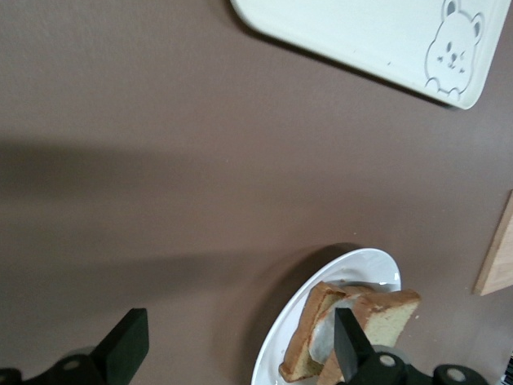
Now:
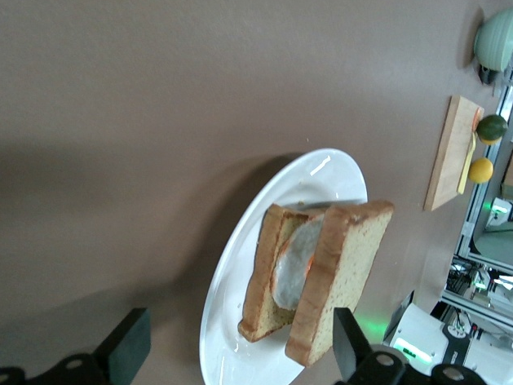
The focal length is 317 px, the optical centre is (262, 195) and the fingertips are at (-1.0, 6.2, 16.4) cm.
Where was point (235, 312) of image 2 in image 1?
[278, 356]
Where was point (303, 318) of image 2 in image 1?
[328, 373]
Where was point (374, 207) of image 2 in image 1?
[400, 298]
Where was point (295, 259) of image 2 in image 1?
[330, 326]
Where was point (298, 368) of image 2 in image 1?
out of view
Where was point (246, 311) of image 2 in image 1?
[287, 357]
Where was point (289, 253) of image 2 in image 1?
[326, 320]
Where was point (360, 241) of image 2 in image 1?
[383, 324]
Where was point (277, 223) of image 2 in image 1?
[320, 296]
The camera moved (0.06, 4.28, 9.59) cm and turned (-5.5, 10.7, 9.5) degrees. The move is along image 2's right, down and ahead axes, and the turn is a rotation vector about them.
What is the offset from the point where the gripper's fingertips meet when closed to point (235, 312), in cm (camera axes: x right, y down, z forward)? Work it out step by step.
In image 1: (278, 356)
Lens distortion: small
With the camera's turn undone = (278, 356) rotated by (5.5, -10.7, -9.5) degrees = (242, 320)
Disparity in y = 320 - 312 = 8 px, too small to triangulate
Estimated depth ≈ 22.6 cm
Right of the camera = (x - centre x) · depth / focal length = (235 - 262) · 22.6 / 317 = -1.9 cm
Down from the camera = (y - centre y) · depth / focal length = (312 - 195) · 22.6 / 317 = 8.3 cm
Offset = (right, down, depth) - fingertips = (-1.9, 8.3, 22.6) - (-1.0, 6.2, 16.4) = (-0.9, 2.1, 6.2) cm
Between the fingers? no
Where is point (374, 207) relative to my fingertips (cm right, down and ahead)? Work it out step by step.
In image 1: (400, 298)
Lens distortion: small
With the camera's turn undone = (400, 298) rotated by (5.5, -10.7, -9.5) degrees = (343, 243)
Disparity in y = 243 - 207 = 36 px
Pixels from centre = 243 - 195 = 48 px
Depth = (focal length · move down - pixels from centre · move ahead) / disparity = (317 · 4.28 - 48 · 9.59) / 36 = (1356.76 - 460.32) / 36 = 896.44 / 36 = 24.9 cm
Right of the camera = (x - centre x) · depth / focal length = (374 - 262) · 24.9 / 317 = 8.8 cm
Down from the camera = (y - centre y) · depth / focal length = (207 - 195) · 24.9 / 317 = 0.9 cm
Offset = (right, down, depth) - fingertips = (8.8, 0.9, 24.9) - (-1.0, 6.2, 16.4) = (9.8, -5.3, 8.5) cm
Between the fingers? no
